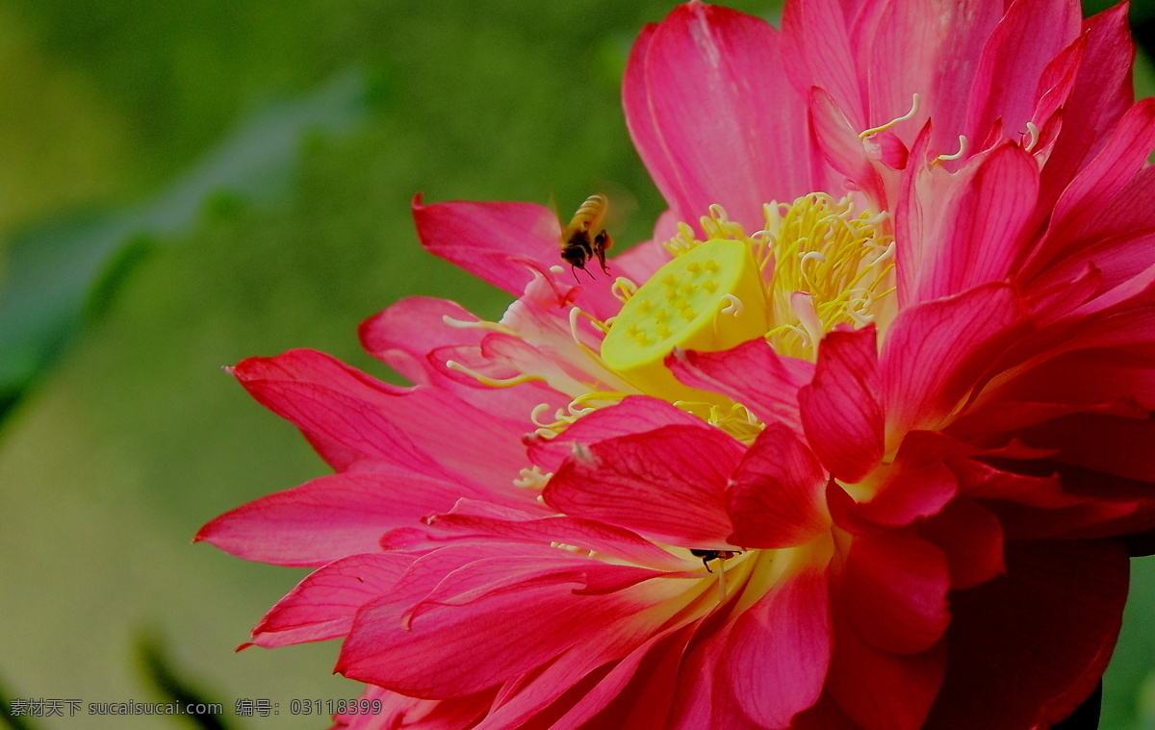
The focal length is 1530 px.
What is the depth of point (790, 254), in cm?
27.4
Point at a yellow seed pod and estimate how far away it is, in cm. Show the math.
Pixel: (687, 314)
Endpoints: (614, 369), (755, 263)
Apparent span = √((755 - 614)² + (369 - 263)²) = 176 px
Physical span ≈ 3.0 cm
Distance from the camera = focal length · physical span / apparent span = 1530 · 3.0 / 176 = 26.1 cm
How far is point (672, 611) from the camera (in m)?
0.23
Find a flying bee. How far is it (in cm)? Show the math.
Pixel: (585, 236)
Endpoints: (576, 280), (597, 195)
Apparent span = √((597 - 576)² + (280 - 195)²) = 88 px
Physical span ≈ 1.6 cm
Distance from the camera = focal length · physical span / apparent span = 1530 · 1.6 / 88 = 27.8 cm
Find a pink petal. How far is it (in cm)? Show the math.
Pixel: (501, 608)
Endpoints: (342, 647), (680, 590)
Apparent span = √((680 - 342)² + (647 - 590)²) = 343 px
Physical span ≈ 4.9 cm
Distance from the camera = focal length · physical span / apparent span = 1530 · 4.9 / 343 = 21.9 cm
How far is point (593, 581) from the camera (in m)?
0.21
